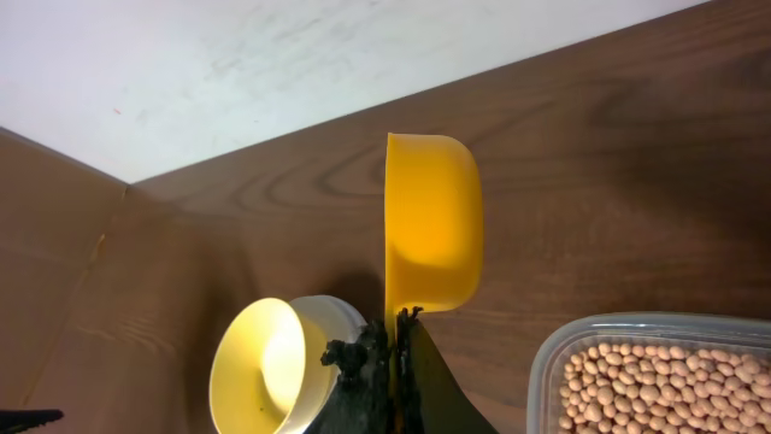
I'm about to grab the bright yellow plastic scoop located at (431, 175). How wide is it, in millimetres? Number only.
26
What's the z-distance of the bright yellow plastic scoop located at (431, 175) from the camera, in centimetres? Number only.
10.4
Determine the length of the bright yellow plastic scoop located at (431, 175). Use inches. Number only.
1.9
